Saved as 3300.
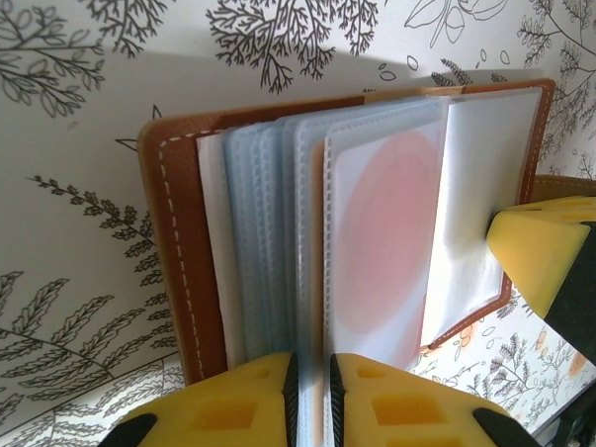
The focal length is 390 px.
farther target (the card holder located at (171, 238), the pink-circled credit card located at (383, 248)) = The pink-circled credit card.
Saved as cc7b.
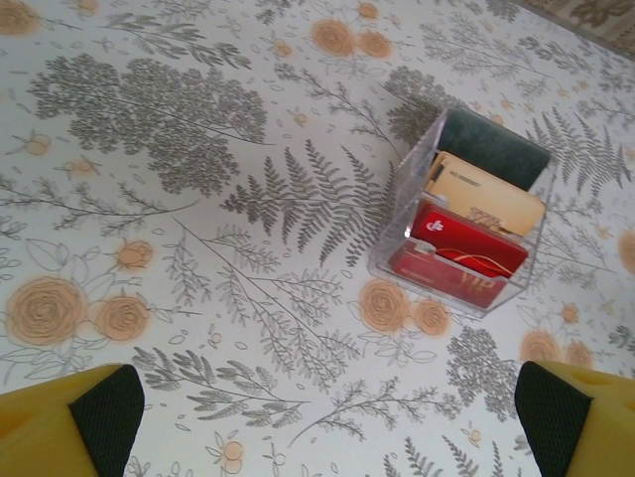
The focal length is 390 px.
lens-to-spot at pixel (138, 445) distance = 22 cm.
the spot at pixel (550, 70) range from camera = 43 cm.
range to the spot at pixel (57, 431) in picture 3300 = 9 cm.
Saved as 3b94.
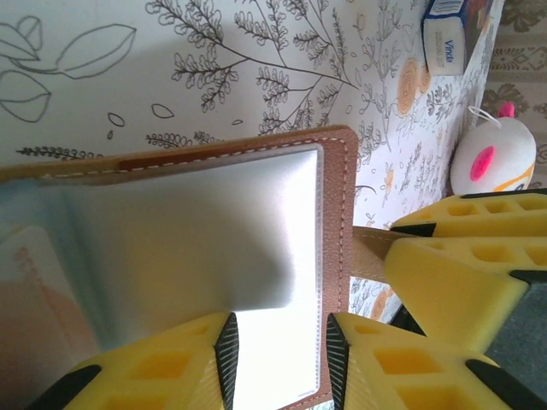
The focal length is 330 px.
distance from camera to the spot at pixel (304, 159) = 8 cm.
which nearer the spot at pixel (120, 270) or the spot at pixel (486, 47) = The spot at pixel (120, 270).
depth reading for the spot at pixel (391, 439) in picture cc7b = 26 cm.
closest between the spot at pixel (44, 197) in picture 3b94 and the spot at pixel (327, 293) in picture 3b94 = The spot at pixel (44, 197) in picture 3b94.
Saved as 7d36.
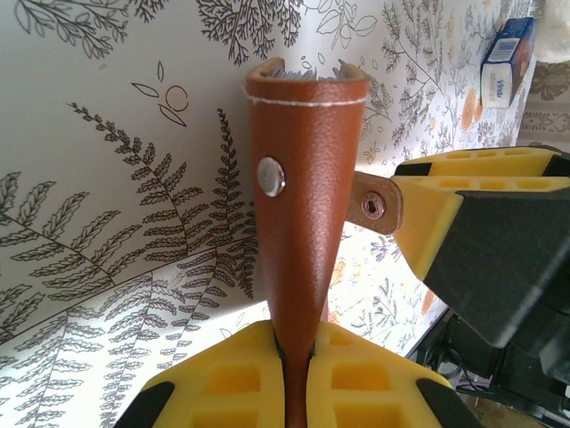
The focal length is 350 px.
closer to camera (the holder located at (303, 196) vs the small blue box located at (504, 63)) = The holder.
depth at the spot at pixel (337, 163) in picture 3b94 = 9 cm.
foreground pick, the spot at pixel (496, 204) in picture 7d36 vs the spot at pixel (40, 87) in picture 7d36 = The spot at pixel (40, 87) in picture 7d36.
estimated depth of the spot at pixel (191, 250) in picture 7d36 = 12 cm.
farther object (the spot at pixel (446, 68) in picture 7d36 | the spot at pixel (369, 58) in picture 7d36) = The spot at pixel (446, 68) in picture 7d36.
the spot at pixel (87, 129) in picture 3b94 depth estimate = 8 cm.
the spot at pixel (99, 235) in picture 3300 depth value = 8 cm.
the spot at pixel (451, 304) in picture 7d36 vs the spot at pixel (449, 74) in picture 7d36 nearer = The spot at pixel (451, 304) in picture 7d36.
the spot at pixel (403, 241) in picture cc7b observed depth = 27 cm.
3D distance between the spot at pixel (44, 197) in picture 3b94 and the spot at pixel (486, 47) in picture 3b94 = 52 cm.
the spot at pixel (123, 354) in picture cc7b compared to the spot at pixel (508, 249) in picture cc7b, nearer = The spot at pixel (123, 354) in picture cc7b.
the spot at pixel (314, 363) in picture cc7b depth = 26 cm.
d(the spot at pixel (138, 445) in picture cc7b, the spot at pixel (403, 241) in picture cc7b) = 20 cm.
